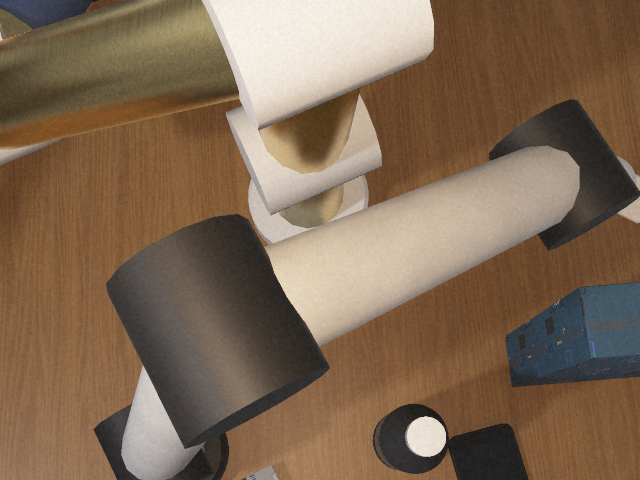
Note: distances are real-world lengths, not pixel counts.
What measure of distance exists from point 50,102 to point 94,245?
399 millimetres

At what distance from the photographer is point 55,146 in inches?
37.29

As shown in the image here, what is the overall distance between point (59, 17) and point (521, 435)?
59.8 centimetres

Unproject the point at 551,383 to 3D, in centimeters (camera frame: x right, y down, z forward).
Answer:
(24.1, 14.9, 86.4)

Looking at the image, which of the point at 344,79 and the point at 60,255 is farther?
the point at 60,255

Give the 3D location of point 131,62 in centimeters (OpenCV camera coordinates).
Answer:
(-11.2, -10.6, 49.5)

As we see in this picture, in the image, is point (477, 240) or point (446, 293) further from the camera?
point (446, 293)

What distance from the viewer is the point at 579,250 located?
0.910 meters

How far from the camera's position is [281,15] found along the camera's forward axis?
42.3 centimetres

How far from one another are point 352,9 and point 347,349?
0.515m

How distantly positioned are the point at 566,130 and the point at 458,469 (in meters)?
0.410

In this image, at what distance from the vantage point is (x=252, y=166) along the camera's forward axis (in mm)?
688

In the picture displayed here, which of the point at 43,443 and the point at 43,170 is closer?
the point at 43,443

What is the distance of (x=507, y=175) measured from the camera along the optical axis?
0.527 metres

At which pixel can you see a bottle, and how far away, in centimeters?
[411, 439], 63.8 centimeters

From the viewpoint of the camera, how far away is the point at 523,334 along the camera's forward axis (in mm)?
805

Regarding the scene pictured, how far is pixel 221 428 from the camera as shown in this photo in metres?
0.383

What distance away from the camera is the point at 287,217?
34.21 inches
